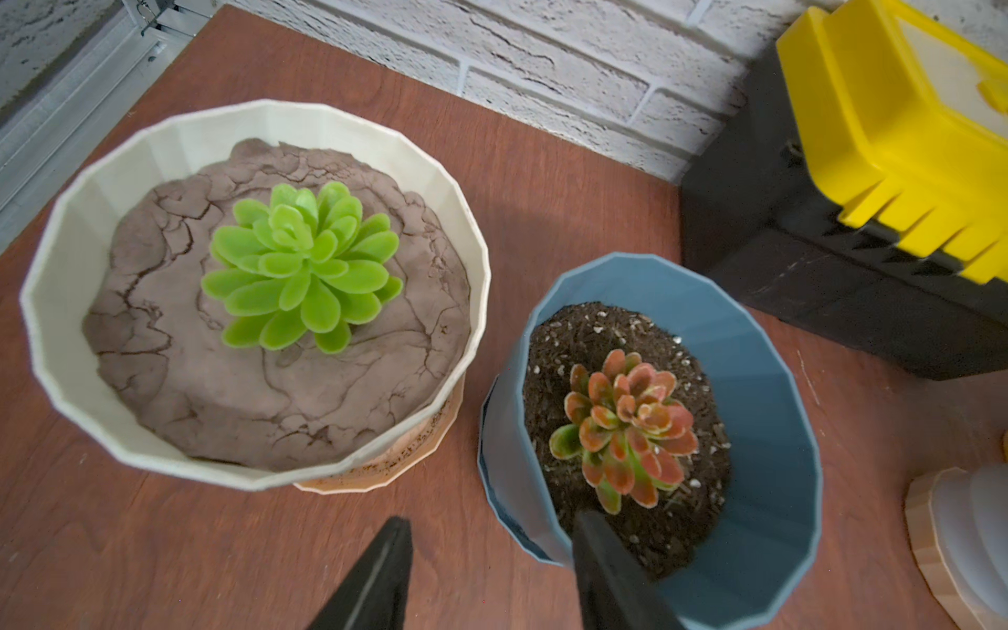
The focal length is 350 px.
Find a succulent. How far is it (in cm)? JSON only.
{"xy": [306, 276], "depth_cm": 12.0}
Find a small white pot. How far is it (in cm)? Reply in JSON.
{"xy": [190, 140], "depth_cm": 13.5}
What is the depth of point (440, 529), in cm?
21.7
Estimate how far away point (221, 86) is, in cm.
29.8
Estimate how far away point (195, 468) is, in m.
0.10
